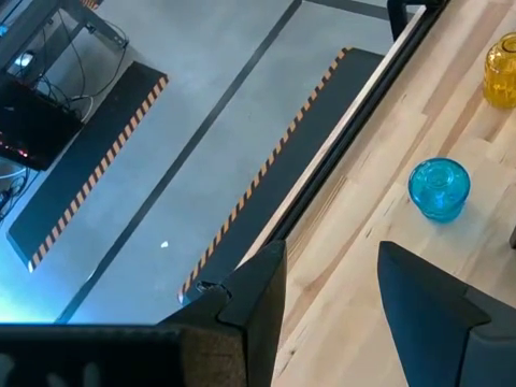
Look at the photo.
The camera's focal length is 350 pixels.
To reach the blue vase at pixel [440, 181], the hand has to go right.
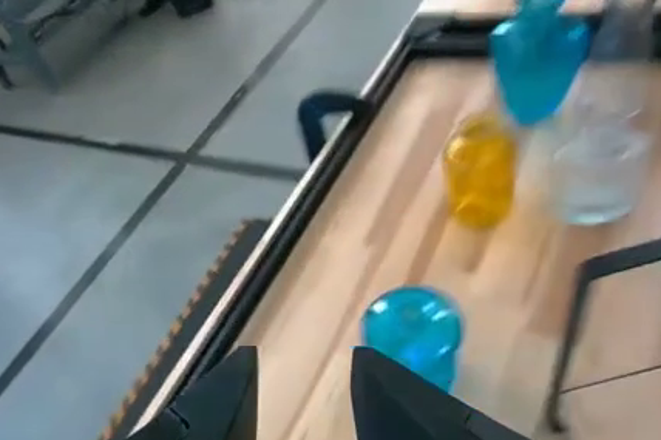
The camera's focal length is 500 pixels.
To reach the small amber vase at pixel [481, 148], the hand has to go right.
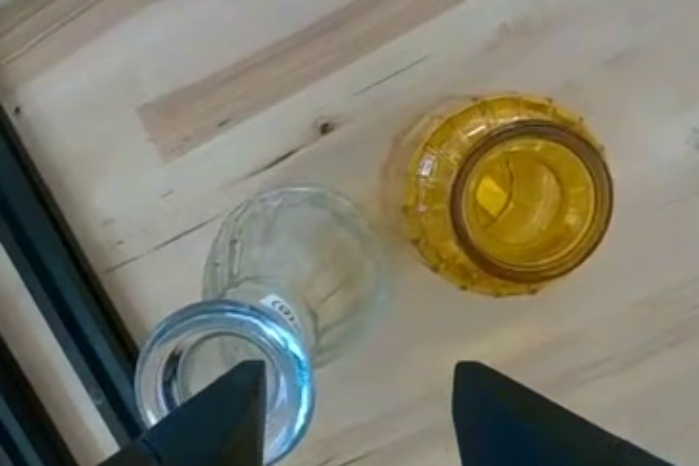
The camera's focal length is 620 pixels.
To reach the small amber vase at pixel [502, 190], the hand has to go right.
